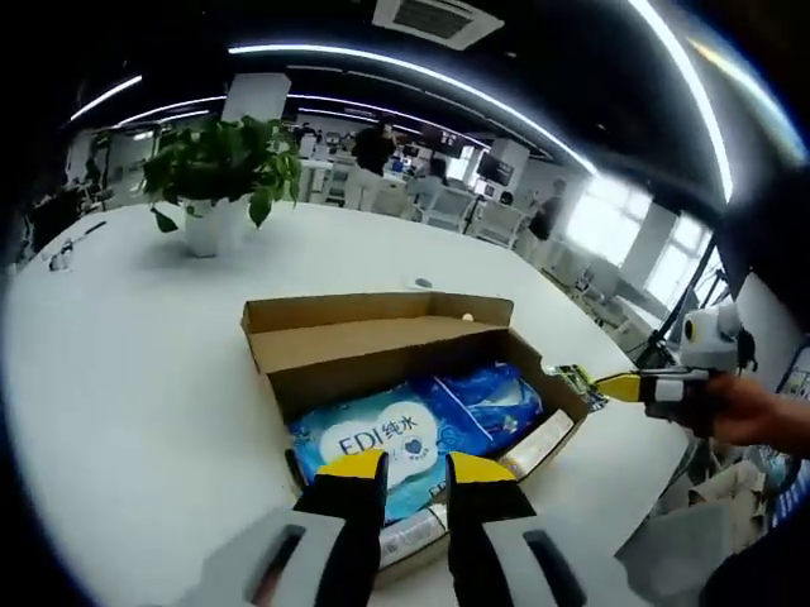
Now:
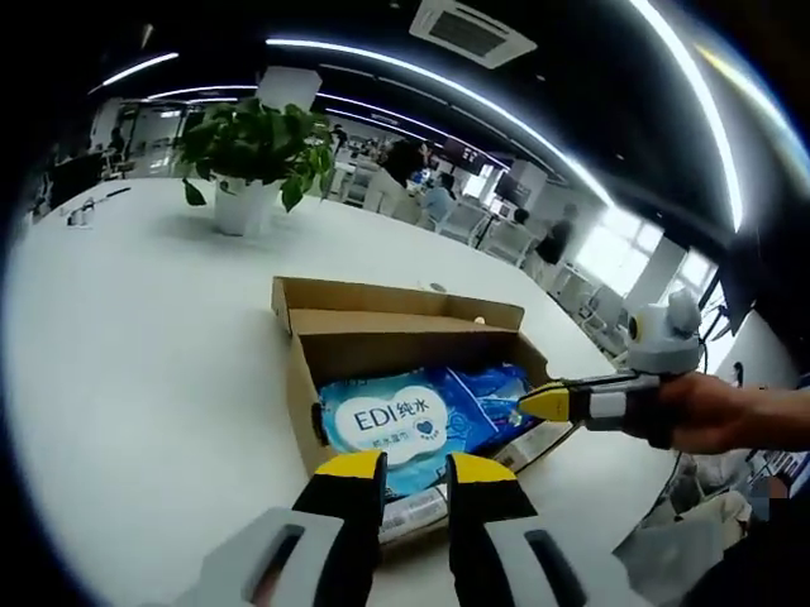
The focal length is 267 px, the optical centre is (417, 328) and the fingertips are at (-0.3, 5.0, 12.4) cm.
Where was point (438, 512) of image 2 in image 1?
[432, 535]
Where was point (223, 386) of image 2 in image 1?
[206, 421]
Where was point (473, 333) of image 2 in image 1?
[460, 337]
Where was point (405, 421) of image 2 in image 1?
[392, 443]
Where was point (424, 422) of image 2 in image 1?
[412, 441]
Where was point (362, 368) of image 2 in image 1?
[343, 390]
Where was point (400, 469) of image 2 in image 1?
[391, 493]
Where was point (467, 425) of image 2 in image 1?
[459, 437]
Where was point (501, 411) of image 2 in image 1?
[495, 418]
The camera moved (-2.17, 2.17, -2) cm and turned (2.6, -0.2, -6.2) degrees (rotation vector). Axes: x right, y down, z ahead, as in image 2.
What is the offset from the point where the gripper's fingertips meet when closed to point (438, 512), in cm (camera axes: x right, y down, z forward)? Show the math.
Same point in image 1: (432, 535)
Lens distortion: too large to triangulate
Depth by eye: about 16.9 cm
Right of the camera: about 1.6 cm
Down from the camera: about 14.1 cm
From the fingertips = (right, down, depth) - fingertips = (1.6, 14.1, 16.9) - (-0.3, 5.0, 12.4) = (1.9, 9.1, 4.5) cm
If I closed now, would that point be between the fingertips? no
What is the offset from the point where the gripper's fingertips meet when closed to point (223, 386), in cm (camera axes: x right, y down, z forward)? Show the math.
Same point in image 1: (206, 421)
Lens distortion: too large to triangulate
Depth by eye: about 20.5 cm
Right of the camera: about -18.9 cm
Down from the camera: about 5.6 cm
From the fingertips = (right, down, depth) - fingertips = (-18.9, 5.6, 20.5) - (-0.3, 5.0, 12.4) = (-18.6, 0.6, 8.1) cm
If I closed now, would that point be between the fingertips? no
